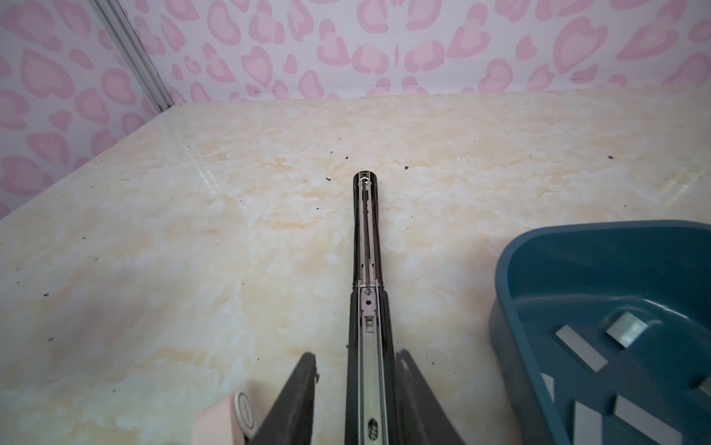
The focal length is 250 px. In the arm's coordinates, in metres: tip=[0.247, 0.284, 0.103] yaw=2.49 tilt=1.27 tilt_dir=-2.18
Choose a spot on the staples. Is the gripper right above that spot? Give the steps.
Staples: pixel (581, 346)
Spot straight below the gripper: (367, 408)
Offset right in the picture ≈ 0.144 m
Offset up in the picture ≈ 0.032 m
Picture right, in the arm's axes = (cos(yaw), sin(yaw)) = (cos(2.49), sin(2.49)) = (-0.795, 0.606)
Picture up, in the arm's axes = (-sin(yaw), cos(yaw)) = (-0.606, -0.795)
Move = offset right × picture right + offset up × picture up = 0.144 × (-0.795, 0.606) + 0.032 × (-0.606, -0.795) = (-0.134, 0.062) m
Goal = tip + move = (0.247, 0.284) + (-0.134, 0.062) = (0.113, 0.346) m
Length of the move = √((-0.134)² + 0.062²) = 0.148 m
Lined up (within 0.02 m)? 0.148 ≥ 0.02, so no
